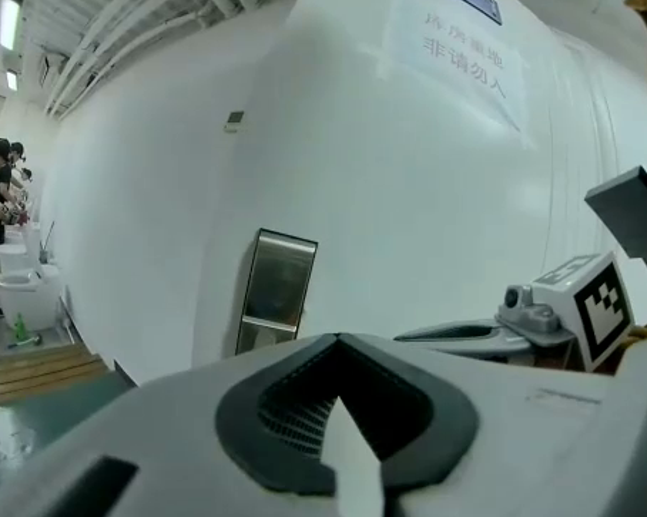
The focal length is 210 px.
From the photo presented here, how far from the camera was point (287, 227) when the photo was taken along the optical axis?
8.34 inches

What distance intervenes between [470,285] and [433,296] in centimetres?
6.3

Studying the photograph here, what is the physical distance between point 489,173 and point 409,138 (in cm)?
13.5

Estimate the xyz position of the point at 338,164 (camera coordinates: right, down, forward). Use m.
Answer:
(0.016, -0.098, 0.210)

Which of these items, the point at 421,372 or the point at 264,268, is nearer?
the point at 421,372

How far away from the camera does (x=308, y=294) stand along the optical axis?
22.5 centimetres

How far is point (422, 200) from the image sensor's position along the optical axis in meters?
0.228

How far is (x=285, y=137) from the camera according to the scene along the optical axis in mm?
198

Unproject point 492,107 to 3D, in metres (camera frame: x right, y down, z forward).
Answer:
(0.257, -0.221, 0.225)

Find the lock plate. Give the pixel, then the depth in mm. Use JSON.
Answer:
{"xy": [274, 292], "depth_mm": 212}

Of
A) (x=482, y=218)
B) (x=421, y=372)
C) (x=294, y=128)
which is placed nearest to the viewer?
(x=421, y=372)

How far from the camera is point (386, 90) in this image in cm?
20.2

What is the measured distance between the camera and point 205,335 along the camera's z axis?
0.214 m

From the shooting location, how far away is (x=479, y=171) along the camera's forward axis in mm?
235

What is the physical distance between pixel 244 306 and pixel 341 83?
26.6cm

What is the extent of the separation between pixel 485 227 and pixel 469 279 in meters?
0.075

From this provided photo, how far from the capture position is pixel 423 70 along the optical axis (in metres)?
0.203
